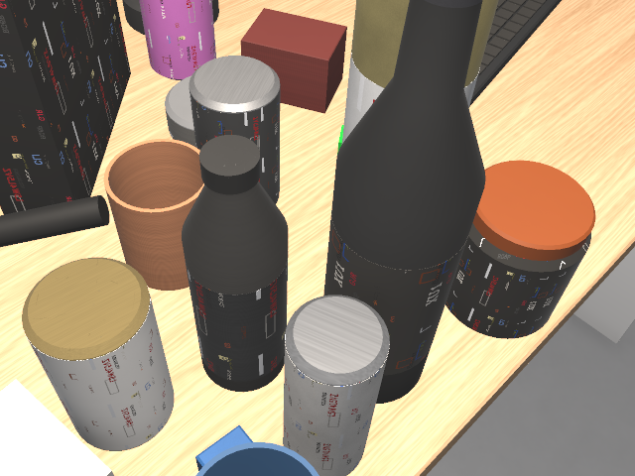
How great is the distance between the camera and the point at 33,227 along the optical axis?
1.517 feet

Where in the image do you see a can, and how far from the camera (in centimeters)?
[332, 381], 32.0 centimeters

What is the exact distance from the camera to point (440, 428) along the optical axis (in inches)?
17.59

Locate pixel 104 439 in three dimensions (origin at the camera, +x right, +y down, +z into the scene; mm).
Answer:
(-130, 124, 409)

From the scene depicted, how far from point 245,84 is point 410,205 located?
216 millimetres

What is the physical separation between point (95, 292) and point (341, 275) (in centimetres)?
13.3

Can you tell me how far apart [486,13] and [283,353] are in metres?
0.25

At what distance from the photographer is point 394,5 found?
0.39m

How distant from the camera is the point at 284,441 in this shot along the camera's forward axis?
1.366ft

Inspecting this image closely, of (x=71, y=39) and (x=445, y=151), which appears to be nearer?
(x=445, y=151)

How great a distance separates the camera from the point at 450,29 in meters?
0.26

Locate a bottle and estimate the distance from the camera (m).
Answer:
(237, 268), 0.354 m

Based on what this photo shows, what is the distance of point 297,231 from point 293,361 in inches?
9.29

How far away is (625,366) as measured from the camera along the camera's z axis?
1.55 metres

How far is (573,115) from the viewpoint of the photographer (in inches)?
26.40

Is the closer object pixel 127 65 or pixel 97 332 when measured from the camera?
pixel 97 332

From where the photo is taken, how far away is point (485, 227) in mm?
429

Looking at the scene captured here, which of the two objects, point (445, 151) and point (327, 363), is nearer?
point (445, 151)

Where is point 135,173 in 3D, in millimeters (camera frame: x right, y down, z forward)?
(-136, -48, 498)
